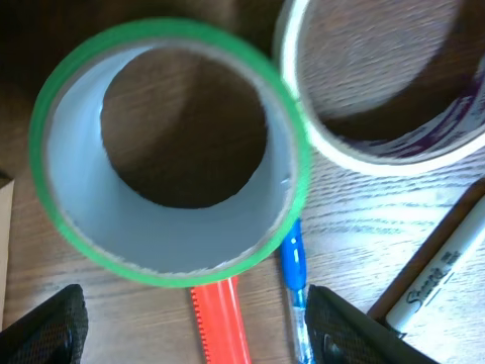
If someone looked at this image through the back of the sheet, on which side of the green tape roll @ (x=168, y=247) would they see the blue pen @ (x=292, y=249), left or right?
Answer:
left
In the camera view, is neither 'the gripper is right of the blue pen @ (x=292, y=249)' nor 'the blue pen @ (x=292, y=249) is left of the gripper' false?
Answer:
no
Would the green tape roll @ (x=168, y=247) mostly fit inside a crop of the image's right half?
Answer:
no
